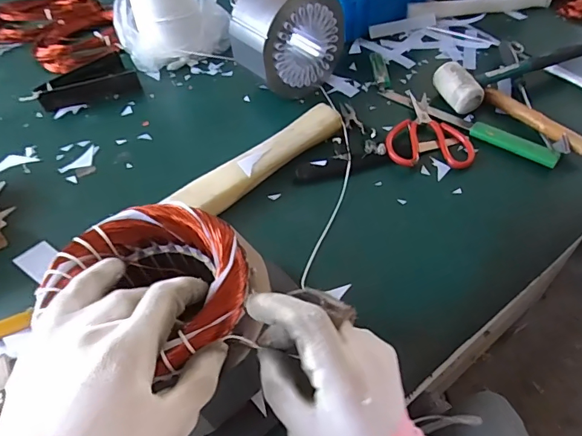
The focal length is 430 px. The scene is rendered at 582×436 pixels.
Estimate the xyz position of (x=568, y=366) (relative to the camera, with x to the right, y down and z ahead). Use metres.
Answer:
(0.725, 0.389, 1.048)

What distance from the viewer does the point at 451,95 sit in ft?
1.876

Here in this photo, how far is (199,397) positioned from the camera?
251mm

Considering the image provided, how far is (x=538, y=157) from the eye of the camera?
506mm

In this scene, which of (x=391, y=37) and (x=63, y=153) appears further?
(x=391, y=37)

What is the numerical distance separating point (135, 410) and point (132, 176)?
0.391 meters

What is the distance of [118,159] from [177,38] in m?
0.229

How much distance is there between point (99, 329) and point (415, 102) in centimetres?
50.2

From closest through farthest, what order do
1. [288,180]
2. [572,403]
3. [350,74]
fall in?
[288,180] < [350,74] < [572,403]

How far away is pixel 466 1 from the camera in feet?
2.423

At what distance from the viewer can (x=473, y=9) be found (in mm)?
753

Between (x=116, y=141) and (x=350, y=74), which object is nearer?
(x=116, y=141)

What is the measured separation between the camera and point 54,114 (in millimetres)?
650

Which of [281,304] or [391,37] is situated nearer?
[281,304]

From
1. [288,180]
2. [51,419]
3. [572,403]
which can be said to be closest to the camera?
[51,419]

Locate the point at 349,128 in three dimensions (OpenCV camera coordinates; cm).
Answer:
(8.1, -12.2, 58.3)

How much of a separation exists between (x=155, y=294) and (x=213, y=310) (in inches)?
1.56

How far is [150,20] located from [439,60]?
444 millimetres

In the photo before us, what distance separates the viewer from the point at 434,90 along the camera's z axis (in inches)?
24.17

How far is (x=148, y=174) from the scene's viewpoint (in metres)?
0.579

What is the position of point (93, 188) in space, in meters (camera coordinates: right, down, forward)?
(-0.229, -0.036, 0.557)

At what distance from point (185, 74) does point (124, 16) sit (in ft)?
0.382

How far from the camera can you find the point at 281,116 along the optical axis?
0.634 m
